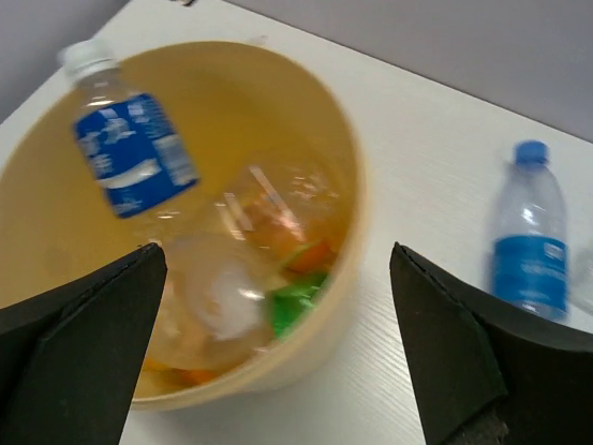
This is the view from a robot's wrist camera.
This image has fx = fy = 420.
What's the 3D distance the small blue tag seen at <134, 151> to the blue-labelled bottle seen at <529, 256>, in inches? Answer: Approximately 13.3 in
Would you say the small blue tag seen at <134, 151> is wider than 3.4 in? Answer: No
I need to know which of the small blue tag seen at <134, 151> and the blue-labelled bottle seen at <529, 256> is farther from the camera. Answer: The blue-labelled bottle
